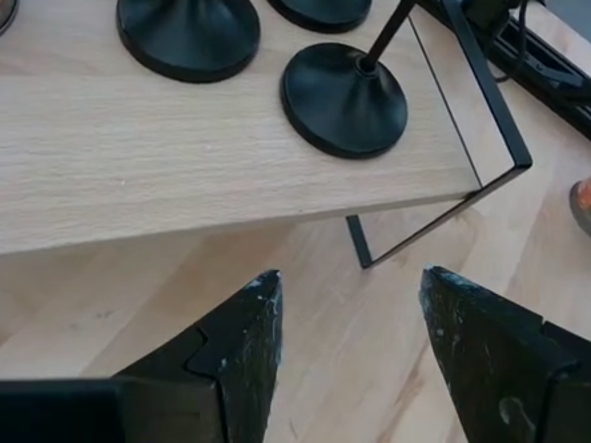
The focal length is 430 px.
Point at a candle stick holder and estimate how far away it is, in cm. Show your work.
Position in the image: (189, 31)
Edges: (117, 23), (258, 23)
Apparent span = 258 − 117 = 141 px
Actual span ≈ 6.7 cm
Depth = focal length × actual span ÷ apparent span = 430 × 6.7 ÷ 141 = 20.4 cm
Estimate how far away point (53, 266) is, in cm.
28.8
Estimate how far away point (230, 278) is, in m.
0.32
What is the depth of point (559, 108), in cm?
52.1
